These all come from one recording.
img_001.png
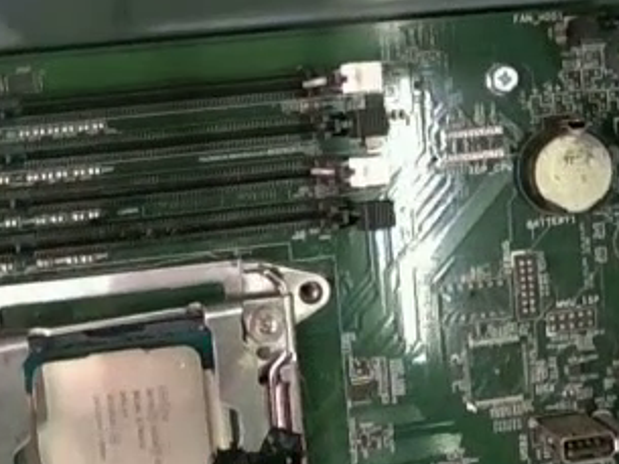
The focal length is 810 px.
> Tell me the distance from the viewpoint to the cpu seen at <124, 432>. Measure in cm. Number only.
18.3
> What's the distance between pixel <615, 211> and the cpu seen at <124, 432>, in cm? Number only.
13.3
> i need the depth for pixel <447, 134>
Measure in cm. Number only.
20.2
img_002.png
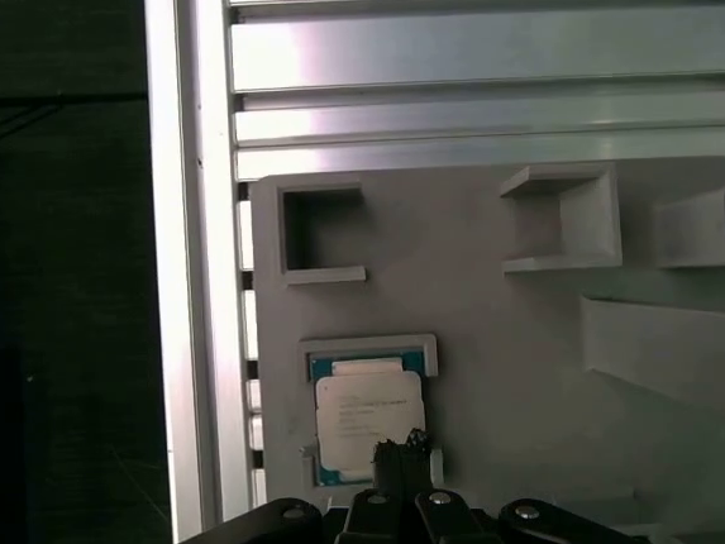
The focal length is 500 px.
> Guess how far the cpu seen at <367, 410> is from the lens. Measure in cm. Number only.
20.2
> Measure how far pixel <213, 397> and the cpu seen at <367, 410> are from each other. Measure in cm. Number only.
7.3
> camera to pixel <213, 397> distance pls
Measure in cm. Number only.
22.6
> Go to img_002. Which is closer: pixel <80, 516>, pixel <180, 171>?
pixel <180, 171>
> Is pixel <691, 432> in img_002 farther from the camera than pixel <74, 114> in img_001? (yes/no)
yes
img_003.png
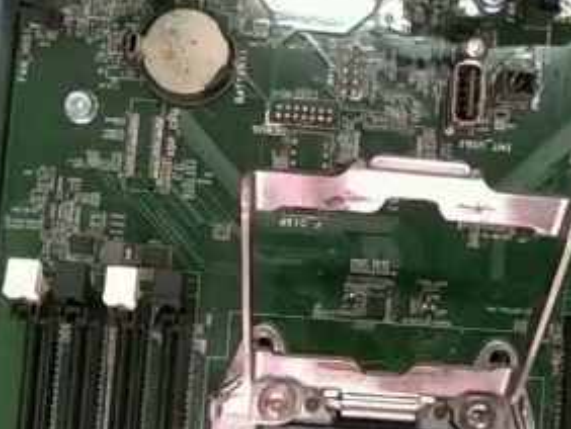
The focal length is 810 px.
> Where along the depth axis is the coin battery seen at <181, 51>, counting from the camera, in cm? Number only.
19.0
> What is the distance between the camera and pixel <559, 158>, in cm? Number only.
19.0
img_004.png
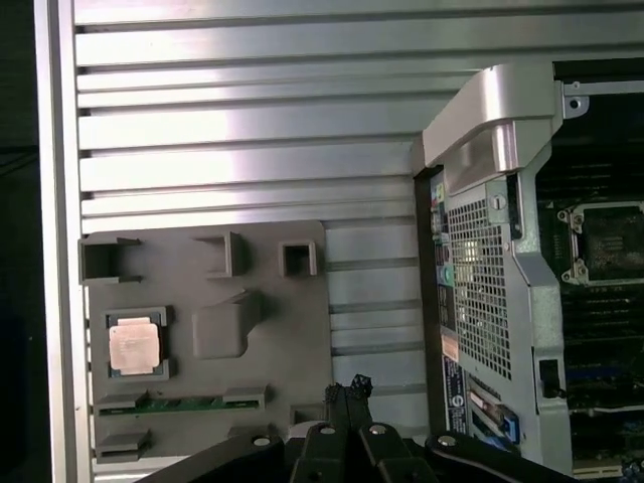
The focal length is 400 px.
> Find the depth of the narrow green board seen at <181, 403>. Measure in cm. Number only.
35.0
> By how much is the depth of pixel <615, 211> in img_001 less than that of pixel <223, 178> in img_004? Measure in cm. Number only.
16.0
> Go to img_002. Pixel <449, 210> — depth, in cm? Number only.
21.8
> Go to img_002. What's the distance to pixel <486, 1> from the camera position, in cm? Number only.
22.6
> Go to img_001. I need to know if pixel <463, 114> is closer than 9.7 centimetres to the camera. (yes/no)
no
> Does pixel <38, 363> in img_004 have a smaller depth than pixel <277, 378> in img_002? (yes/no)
no
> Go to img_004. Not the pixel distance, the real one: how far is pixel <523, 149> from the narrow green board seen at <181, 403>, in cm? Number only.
33.0
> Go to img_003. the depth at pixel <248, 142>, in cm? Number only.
19.4
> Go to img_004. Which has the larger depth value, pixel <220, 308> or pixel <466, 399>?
pixel <466, 399>
